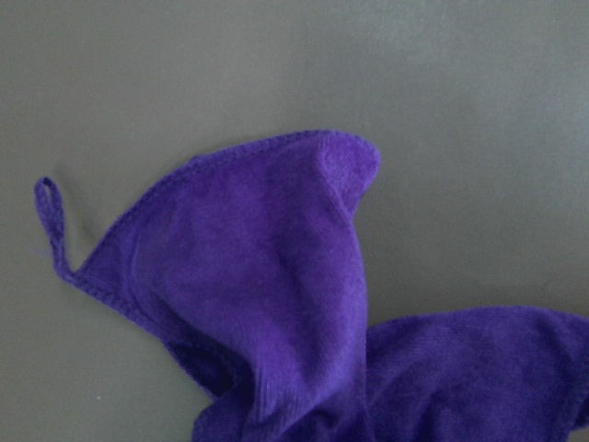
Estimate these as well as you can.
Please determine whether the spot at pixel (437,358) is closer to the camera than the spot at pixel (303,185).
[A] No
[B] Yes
[A] No
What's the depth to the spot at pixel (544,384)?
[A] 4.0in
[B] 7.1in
[B] 7.1in
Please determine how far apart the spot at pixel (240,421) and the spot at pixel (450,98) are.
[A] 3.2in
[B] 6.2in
[B] 6.2in
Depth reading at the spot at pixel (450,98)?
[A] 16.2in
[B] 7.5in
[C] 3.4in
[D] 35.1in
[B] 7.5in
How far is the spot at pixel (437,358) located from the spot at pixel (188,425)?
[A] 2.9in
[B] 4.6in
[B] 4.6in
